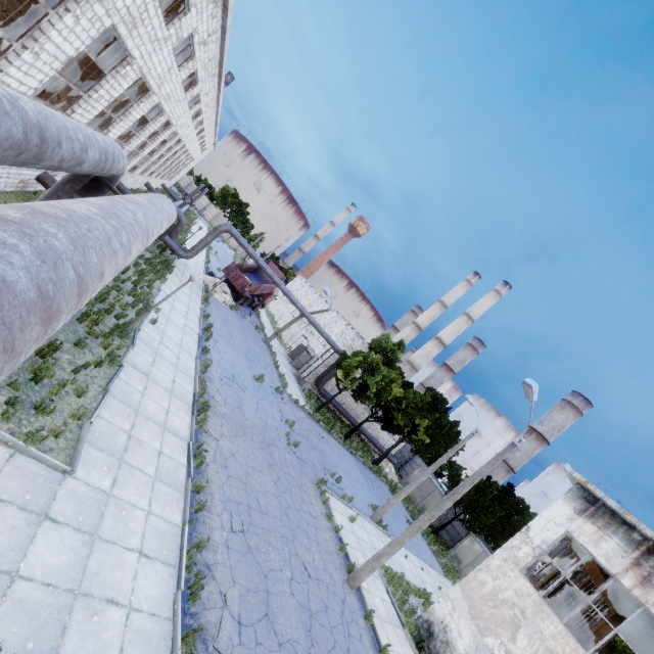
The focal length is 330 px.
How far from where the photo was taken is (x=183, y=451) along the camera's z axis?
33.8ft

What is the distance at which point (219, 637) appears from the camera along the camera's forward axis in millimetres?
6832

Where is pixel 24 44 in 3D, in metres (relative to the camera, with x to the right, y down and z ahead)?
(-6.81, -6.35, 7.35)

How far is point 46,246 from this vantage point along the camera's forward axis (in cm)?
134

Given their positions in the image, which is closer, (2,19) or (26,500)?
(26,500)

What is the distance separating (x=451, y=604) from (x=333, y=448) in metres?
12.9

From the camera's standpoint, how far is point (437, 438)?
31922 millimetres

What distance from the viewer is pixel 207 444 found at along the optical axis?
11711 millimetres

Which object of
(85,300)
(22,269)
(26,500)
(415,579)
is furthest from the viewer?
(415,579)

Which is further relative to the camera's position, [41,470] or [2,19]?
[2,19]

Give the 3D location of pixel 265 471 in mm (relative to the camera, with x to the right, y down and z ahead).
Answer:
(-2606, 6094, 13781)

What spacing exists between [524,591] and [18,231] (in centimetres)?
1852

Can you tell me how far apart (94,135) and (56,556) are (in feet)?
21.9

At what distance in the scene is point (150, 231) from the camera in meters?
3.30

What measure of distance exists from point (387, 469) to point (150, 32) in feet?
128

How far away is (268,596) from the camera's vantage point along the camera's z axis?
350 inches

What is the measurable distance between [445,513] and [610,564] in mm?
26718

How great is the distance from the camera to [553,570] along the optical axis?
657 inches

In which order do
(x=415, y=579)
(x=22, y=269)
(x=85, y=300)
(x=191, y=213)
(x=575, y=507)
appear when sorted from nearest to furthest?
(x=22, y=269)
(x=85, y=300)
(x=575, y=507)
(x=415, y=579)
(x=191, y=213)

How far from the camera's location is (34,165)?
2852 mm

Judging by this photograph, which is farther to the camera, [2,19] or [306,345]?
[306,345]

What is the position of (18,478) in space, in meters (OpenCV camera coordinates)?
(-5.57, 2.74, 5.91)

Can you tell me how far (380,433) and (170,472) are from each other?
35.5m
